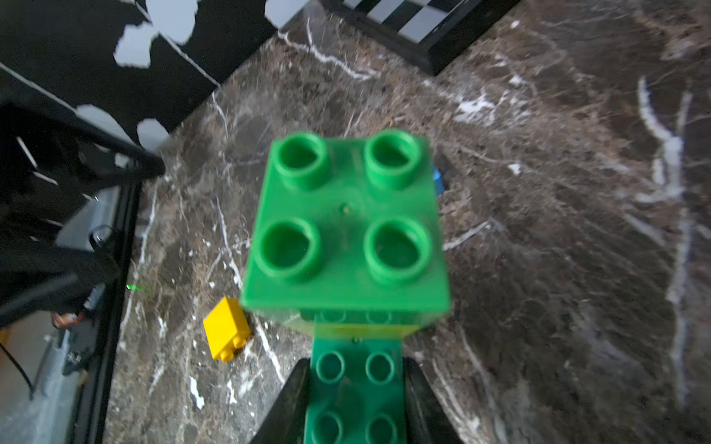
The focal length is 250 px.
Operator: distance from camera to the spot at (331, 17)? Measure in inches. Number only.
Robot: 14.7
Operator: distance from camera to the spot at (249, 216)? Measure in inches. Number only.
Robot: 11.2
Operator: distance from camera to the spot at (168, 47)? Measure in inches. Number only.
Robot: 17.9
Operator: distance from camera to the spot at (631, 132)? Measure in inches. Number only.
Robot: 5.8
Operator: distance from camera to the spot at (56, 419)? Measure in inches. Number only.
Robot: 12.1
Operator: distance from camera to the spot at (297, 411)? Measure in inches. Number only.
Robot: 2.8
